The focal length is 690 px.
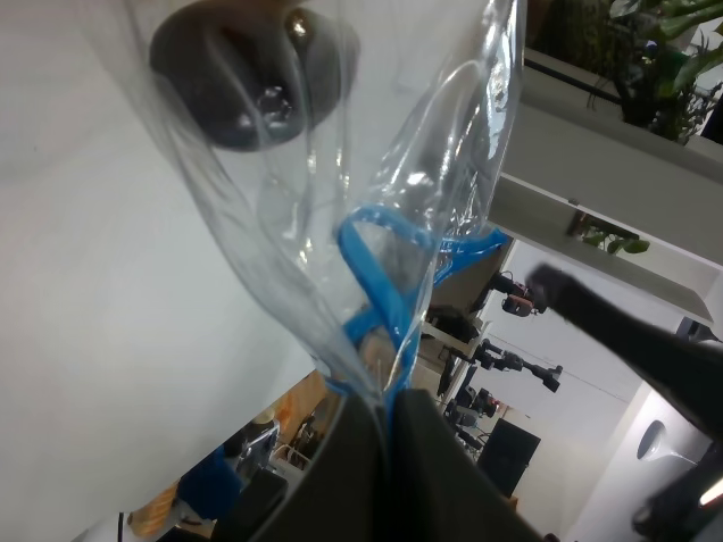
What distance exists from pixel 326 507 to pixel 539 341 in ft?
14.616

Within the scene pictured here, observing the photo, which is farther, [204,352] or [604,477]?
[604,477]

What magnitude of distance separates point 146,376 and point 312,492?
36.5 cm

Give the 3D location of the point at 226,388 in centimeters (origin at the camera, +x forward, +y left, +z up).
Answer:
(58.5, 11.4, -9.9)

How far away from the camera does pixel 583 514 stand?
4684 millimetres

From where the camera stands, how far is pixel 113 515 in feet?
1.567

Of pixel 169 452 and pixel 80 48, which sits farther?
pixel 169 452

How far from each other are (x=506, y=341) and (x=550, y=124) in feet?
4.989

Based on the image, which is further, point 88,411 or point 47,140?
point 88,411

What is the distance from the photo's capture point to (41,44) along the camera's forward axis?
0.769ft

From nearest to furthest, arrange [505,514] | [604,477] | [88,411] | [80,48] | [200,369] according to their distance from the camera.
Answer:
[505,514]
[80,48]
[88,411]
[200,369]
[604,477]

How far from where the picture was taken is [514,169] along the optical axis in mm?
3508

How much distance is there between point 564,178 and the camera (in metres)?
3.465

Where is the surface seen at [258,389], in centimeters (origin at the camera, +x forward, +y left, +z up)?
(68.5, 10.2, -11.8)

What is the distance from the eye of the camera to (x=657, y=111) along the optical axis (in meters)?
3.618

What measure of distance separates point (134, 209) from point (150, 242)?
3.2 cm

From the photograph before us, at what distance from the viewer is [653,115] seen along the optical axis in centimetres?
363.5

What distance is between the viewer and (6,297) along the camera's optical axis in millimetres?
275

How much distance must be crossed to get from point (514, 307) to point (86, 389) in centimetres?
413.7

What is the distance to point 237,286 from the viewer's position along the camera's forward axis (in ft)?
1.654

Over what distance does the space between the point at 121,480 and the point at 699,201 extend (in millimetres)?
3462

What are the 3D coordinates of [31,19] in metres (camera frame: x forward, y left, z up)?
(0.226, 0.107, 0.081)

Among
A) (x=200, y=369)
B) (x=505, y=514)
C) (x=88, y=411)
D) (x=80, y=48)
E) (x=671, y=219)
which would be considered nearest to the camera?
(x=505, y=514)
